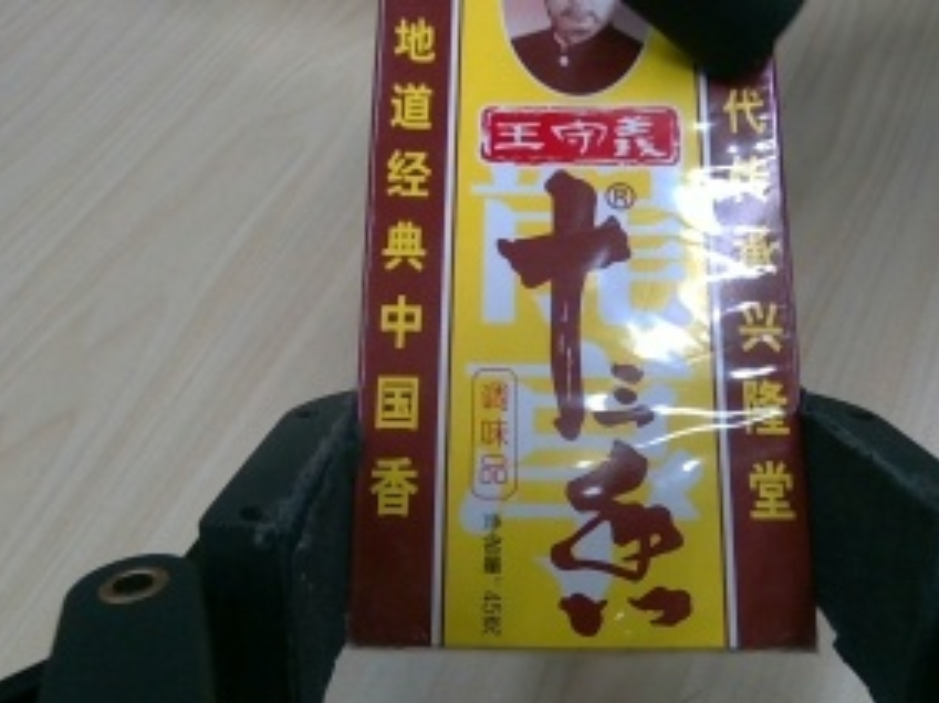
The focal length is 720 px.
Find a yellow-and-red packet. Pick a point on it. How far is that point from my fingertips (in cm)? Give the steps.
Where the fingertips would meet: at (572, 446), depth ≈ 11.4 cm
Yellow-and-red packet: at (582, 518), depth ≈ 8.5 cm
Forward = object depth - fingertip depth = 8.5 - 11.4 = -2.9 cm
Right of the fingertips ≈ -0.1 cm
Down from the fingertips ≈ 0.7 cm
Distance = √(forward² + right² + down²) = √((-2.9)² + (-0.1)² + 0.7²) = 3.0 cm
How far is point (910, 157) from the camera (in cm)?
20.3
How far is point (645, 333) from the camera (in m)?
0.090
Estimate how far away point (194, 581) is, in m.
0.064
